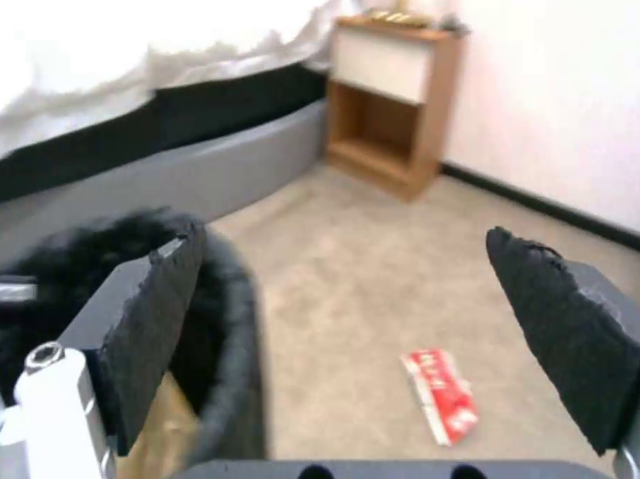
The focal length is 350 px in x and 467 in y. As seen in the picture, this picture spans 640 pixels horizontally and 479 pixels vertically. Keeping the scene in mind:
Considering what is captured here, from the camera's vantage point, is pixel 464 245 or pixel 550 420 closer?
pixel 550 420

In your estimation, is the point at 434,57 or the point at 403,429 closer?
the point at 403,429

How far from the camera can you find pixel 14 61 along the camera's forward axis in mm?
592

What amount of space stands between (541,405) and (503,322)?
0.199 meters

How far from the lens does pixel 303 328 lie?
2.627 ft

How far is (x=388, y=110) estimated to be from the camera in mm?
1509

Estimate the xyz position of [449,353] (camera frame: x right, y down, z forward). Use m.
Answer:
(0.297, 0.195, 0.783)

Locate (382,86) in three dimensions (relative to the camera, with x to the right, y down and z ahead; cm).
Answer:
(22.4, -41.0, 122.0)

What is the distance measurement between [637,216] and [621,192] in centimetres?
7.7

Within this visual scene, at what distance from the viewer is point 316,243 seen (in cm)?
105.1

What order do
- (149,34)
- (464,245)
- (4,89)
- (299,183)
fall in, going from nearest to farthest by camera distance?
(4,89) < (149,34) < (464,245) < (299,183)

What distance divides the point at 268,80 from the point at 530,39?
3.025ft

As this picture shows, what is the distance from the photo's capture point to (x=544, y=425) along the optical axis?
2.190ft

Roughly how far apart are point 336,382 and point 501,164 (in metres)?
1.050

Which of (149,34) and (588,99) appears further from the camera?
(588,99)

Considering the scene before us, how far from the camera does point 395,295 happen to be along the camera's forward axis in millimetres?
909

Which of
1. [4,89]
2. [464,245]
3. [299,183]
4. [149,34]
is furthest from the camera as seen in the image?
[299,183]

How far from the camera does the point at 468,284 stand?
97.0 cm

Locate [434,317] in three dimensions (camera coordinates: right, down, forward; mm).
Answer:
(289, 148, 861)

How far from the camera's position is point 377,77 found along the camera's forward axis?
1.223 meters

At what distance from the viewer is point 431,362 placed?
2.368 ft

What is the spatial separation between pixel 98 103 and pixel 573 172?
1.467 metres

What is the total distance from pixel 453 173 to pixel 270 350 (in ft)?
3.529
